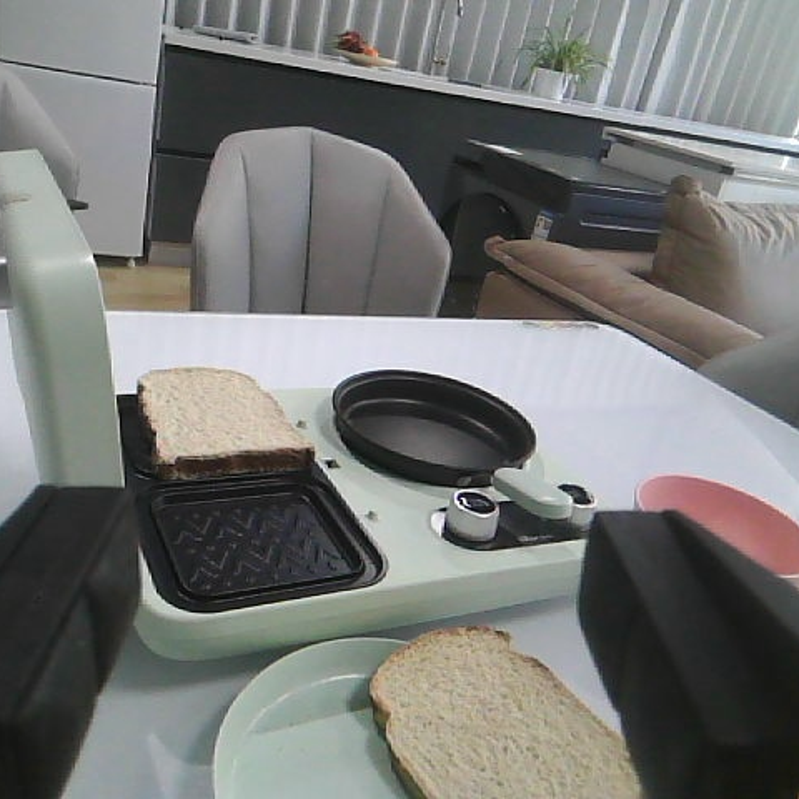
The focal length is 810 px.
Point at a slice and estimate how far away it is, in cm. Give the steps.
Location: (476, 719)
Edges: (375, 713), (591, 713)
Apparent size = 591 − 375 = 216 px
Physical size ≈ 11.5 cm
Depth = focal length × physical size / apparent size = 810 × 11.5 / 216 = 43.1 cm
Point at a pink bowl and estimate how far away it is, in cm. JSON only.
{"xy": [743, 520], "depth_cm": 66.4}
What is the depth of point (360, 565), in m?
0.48
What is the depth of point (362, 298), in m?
1.54
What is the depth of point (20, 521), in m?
0.10
